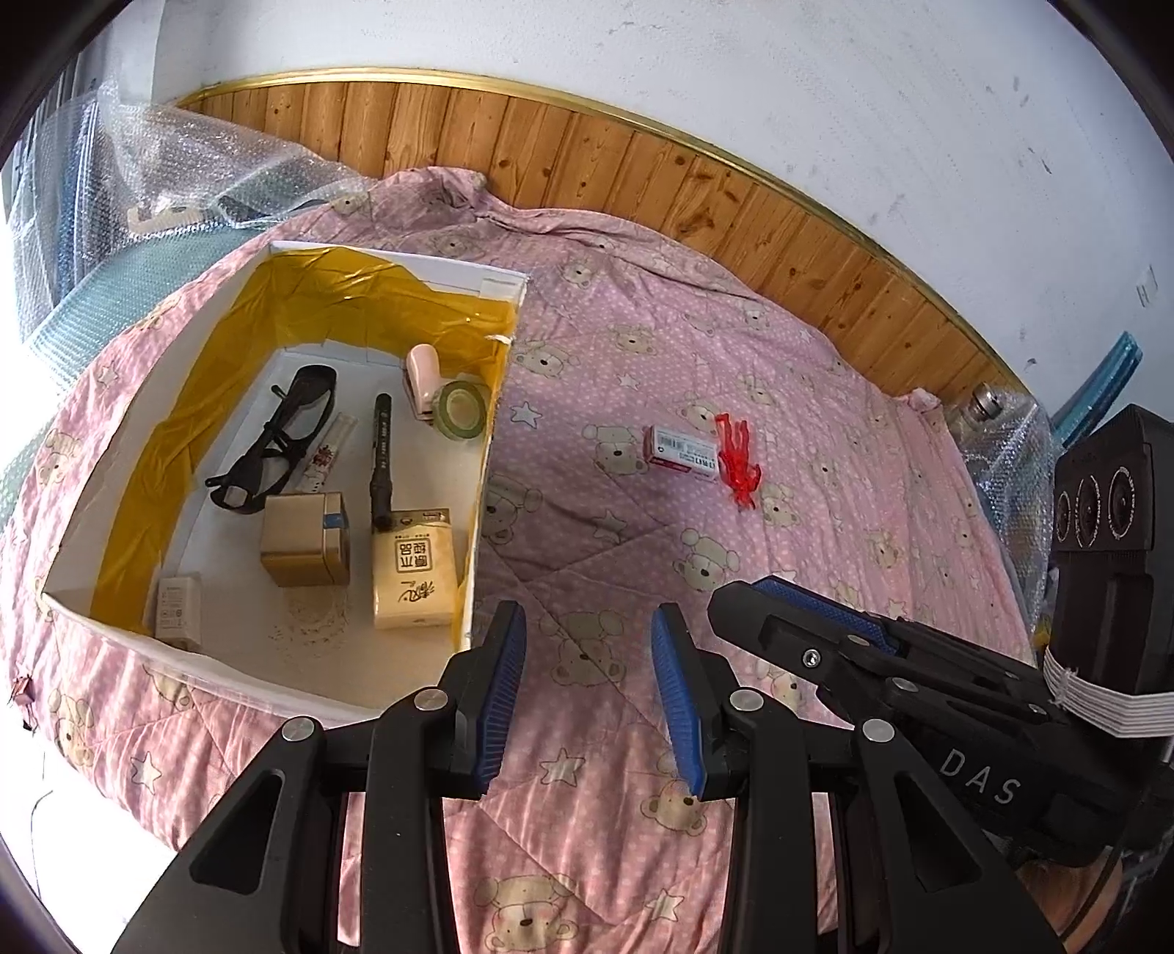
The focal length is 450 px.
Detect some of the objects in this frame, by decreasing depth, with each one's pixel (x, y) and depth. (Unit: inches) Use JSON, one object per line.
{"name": "red plastic toy", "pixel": [736, 470], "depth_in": 16.7}
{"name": "red white small box", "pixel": [663, 447], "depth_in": 15.8}
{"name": "green tape roll", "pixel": [460, 411], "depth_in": 13.5}
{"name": "pink stapler", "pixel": [423, 381], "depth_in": 13.1}
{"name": "clear plastic tube", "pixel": [312, 479], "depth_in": 11.1}
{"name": "black marker pen", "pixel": [381, 483], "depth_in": 10.8}
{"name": "black sunglasses", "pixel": [264, 470], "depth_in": 10.3}
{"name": "white cardboard box", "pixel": [319, 653], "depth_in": 9.1}
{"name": "gold cube box", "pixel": [305, 539], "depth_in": 8.7}

